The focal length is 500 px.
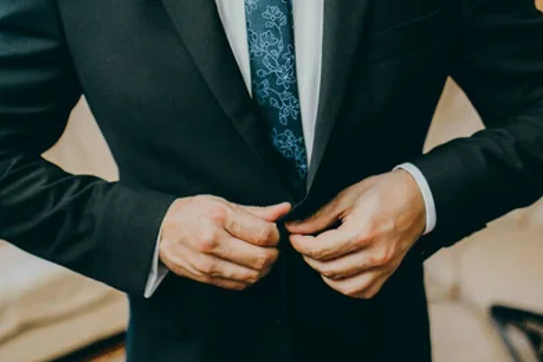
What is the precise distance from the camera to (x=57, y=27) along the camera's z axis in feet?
2.04

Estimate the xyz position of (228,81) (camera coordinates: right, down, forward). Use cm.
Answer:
(-5, -11, 57)

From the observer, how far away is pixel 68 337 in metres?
2.14

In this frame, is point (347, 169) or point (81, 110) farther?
point (81, 110)

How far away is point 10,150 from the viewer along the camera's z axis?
24.4 inches

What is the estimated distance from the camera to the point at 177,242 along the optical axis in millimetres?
572

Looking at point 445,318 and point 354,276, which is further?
point 445,318

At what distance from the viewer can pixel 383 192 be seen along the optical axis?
589 mm

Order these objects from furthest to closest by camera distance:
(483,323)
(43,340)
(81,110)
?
(81,110) → (43,340) → (483,323)

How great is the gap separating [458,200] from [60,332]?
1972 mm

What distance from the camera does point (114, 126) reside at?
0.65 m

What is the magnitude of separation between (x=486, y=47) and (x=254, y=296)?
0.47 metres

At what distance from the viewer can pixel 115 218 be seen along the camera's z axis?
592 mm

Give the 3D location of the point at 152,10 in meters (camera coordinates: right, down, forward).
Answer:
(-0.14, -0.20, 0.59)

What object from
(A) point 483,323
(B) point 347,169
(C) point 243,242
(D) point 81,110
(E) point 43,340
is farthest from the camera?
(D) point 81,110

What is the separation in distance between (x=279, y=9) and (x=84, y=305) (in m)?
1.87

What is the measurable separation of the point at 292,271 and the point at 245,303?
8 centimetres

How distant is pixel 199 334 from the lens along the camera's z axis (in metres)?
0.71

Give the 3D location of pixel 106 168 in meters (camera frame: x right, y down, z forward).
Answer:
(-0.89, -0.06, 2.72)

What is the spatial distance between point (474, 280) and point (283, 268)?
1475mm

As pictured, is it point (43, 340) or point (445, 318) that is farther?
point (43, 340)

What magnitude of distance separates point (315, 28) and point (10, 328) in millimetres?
1868

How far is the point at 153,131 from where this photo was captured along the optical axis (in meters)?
0.62
